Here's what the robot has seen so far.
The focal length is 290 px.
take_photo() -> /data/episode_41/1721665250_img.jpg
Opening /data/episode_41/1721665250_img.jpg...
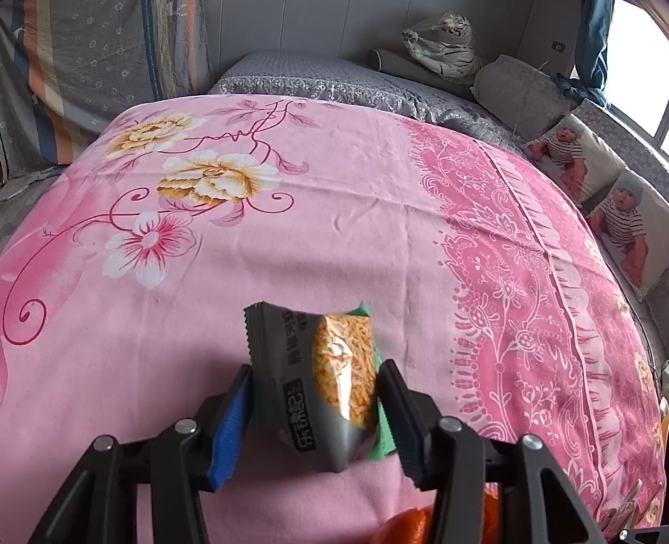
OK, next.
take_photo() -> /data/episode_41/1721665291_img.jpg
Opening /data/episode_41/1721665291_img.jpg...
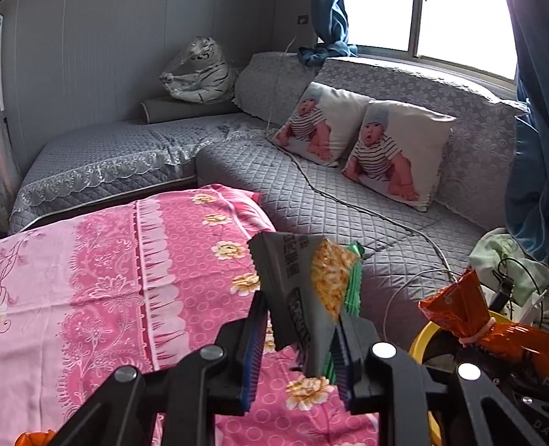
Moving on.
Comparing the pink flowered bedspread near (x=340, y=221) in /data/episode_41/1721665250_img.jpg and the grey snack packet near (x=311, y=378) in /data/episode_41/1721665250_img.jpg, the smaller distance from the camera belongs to the grey snack packet.
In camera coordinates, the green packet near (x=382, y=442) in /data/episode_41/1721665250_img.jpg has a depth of 10.6 cm.
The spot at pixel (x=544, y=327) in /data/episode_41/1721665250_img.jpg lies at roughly 17.7 cm from the camera.
